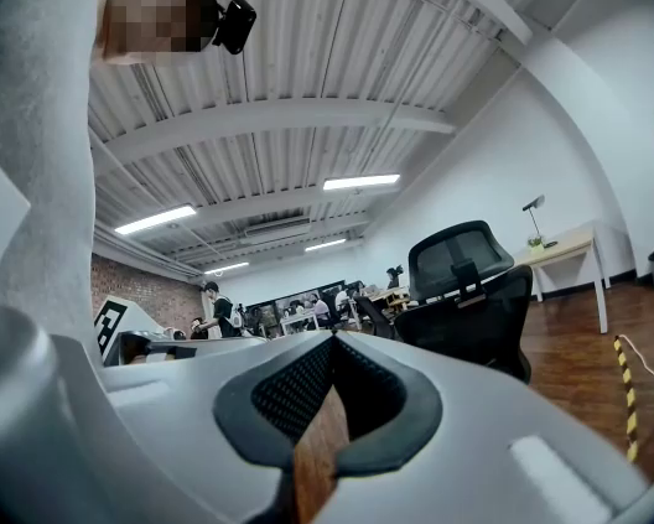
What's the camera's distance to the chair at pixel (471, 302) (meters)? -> About 0.462 meters from the camera.
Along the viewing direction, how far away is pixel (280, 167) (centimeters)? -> Depth: 243.0 centimeters.
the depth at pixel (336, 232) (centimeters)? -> I'd say 470.6 centimeters.
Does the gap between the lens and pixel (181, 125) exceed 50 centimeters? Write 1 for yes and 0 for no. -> 1
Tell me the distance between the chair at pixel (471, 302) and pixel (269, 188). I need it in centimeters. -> Estimated: 304.0 centimeters.
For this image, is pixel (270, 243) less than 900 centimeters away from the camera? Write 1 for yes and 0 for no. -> 1
